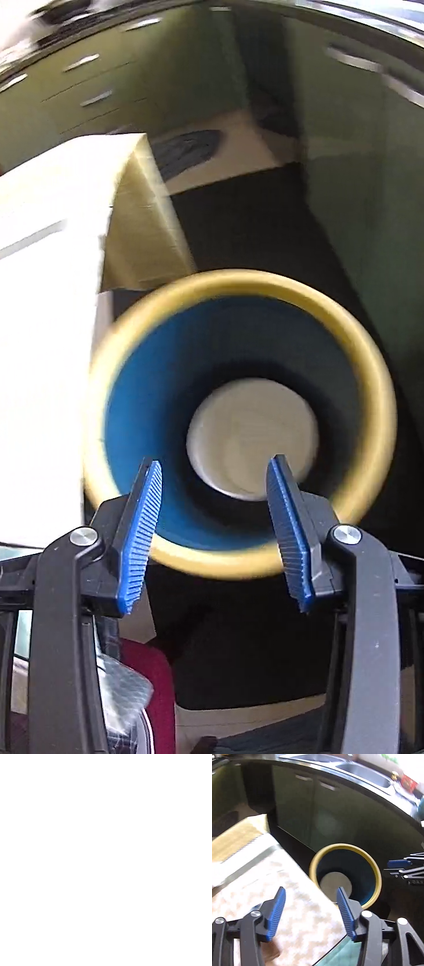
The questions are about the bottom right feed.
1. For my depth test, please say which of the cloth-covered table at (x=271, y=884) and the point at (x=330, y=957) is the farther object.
The cloth-covered table at (x=271, y=884)
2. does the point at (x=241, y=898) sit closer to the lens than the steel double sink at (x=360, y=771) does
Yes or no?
Yes
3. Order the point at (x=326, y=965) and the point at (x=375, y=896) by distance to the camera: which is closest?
The point at (x=326, y=965)
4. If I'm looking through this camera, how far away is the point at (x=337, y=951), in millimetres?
212 millimetres
